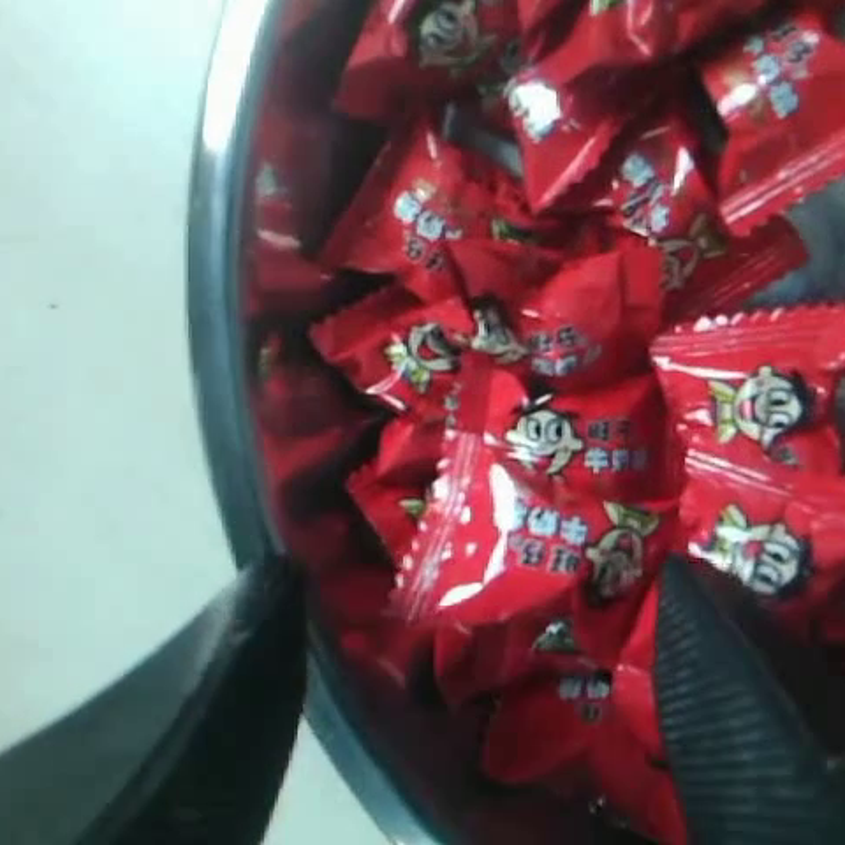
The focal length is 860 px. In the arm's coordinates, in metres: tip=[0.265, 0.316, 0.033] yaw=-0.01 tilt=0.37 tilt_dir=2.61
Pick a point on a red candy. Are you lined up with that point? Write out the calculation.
Red candy: pixel (777, 87)
Where the gripper would land: (509, 580)
Offset right in the image ≈ 0.033 m
Offset up in the image ≈ 0.073 m
Image right, in the arm's axes = (cos(yaw), sin(yaw)) = (cos(-0.01), sin(-0.01)) = (1.000, -0.010)
Image up, in the arm's axes = (-sin(yaw), cos(yaw)) = (0.010, 1.000)
Move = offset right · image right + offset up · image up = 0.033 · (1.000, -0.010) + 0.073 · (0.010, 1.000) = (0.034, 0.073) m
Target = tip + move = (0.265, 0.316) + (0.034, 0.073) = (0.299, 0.389) m
Length of the move = √(0.034² + 0.073²) = 0.081 m
Lined up (within 0.02 m)? 0.081 ≥ 0.02, so no
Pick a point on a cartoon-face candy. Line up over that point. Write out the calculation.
Cartoon-face candy: pixel (543, 435)
Where the gripper would land: (509, 580)
Offset right in the image ≈ 0.003 m
Offset up in the image ≈ 0.021 m
Image right, in the arm's axes = (cos(yaw), sin(yaw)) = (cos(-0.01), sin(-0.01)) = (1.000, -0.010)
Image up, in the arm's axes = (-sin(yaw), cos(yaw)) = (0.010, 1.000)
Move = offset right · image right + offset up · image up = 0.003 · (1.000, -0.010) + 0.021 · (0.010, 1.000) = (0.003, 0.021) m
Target = tip + move = (0.265, 0.316) + (0.003, 0.021) = (0.268, 0.337) m
Length of the move = √(0.003² + 0.021²) = 0.021 m
Lined up to begin with (within 0.02 m)? 0.021 ≥ 0.02, so no
